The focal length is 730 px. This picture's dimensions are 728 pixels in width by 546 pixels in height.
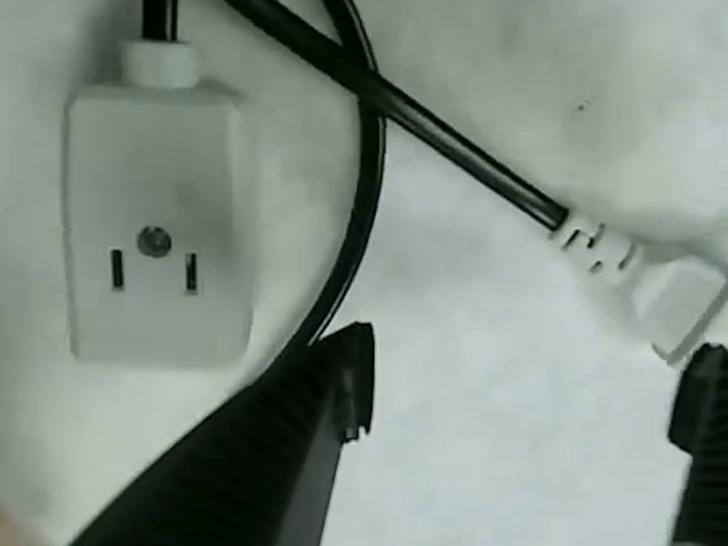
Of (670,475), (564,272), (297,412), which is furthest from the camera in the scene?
(670,475)

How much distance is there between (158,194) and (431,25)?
2.24 inches

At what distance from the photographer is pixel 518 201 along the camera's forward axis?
0.144 meters

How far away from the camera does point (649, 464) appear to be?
0.173 metres

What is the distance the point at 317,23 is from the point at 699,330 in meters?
0.106

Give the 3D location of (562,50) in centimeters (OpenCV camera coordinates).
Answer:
(3.8, -4.2, 13.5)

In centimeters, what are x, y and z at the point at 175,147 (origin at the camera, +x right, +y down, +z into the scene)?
(-3.1, -2.0, 12.2)

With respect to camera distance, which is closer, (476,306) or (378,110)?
(378,110)

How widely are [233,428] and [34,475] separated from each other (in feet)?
0.261

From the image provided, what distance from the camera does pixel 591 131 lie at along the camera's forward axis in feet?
0.462

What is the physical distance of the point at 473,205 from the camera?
14.5 centimetres

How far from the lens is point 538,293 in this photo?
0.153m

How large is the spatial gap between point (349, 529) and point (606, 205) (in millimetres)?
96

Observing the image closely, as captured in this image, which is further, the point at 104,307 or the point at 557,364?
the point at 557,364

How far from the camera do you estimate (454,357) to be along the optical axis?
158 millimetres

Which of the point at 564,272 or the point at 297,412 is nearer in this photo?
the point at 297,412

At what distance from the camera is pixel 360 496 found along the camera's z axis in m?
0.171

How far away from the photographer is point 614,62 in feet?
0.446

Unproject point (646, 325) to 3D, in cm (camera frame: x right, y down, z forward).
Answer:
(6.3, 1.2, 15.8)

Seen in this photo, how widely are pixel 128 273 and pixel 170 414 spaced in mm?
44

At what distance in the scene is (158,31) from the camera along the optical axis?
12.8cm

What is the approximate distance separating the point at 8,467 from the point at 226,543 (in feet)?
0.319

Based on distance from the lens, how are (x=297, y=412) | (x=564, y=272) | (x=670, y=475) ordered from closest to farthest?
(x=297, y=412)
(x=564, y=272)
(x=670, y=475)
